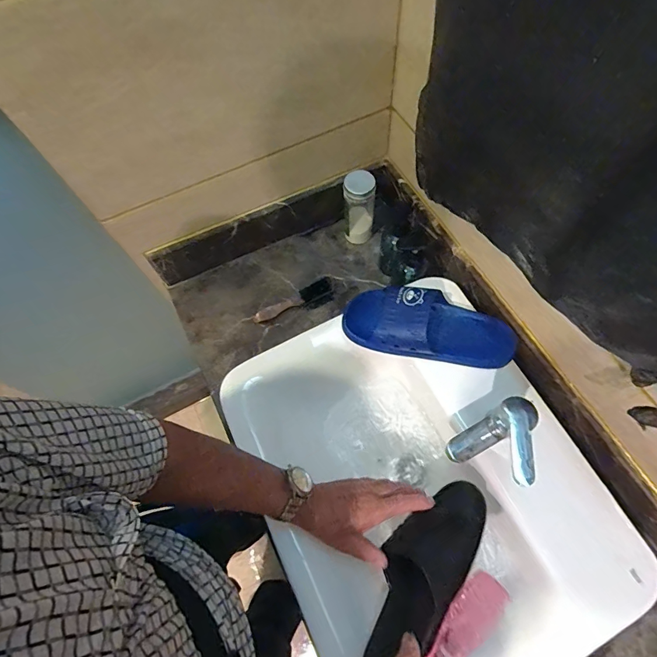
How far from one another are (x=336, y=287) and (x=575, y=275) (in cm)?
46.9

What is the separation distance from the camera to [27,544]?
22.7 cm

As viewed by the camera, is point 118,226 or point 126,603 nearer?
point 126,603

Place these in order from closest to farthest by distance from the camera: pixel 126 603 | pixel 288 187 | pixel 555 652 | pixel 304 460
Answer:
pixel 126 603
pixel 555 652
pixel 304 460
pixel 288 187

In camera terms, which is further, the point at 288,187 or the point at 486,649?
the point at 288,187

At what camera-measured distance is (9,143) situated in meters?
0.49

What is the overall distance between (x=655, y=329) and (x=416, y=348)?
0.30m

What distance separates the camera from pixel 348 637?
596mm

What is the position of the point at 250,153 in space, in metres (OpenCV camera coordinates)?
(-0.131, -0.294, 0.695)

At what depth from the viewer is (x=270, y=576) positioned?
47.71 inches

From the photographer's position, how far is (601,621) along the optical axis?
0.52 metres

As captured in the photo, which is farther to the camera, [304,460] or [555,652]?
[304,460]

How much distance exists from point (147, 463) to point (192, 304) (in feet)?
1.58

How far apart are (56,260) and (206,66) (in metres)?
0.37

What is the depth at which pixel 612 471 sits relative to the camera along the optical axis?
0.60 metres

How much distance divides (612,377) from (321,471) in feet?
1.46

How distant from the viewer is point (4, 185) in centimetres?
53.1

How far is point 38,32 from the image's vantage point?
1.469ft

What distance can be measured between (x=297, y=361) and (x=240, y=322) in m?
0.18

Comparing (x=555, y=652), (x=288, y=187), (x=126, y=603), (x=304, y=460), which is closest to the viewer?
(x=126, y=603)

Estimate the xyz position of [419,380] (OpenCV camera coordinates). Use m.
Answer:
(0.160, 0.091, 0.724)

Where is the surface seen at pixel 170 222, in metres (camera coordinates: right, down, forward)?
(-0.280, -0.189, 0.734)

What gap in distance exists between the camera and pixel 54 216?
1.981 ft
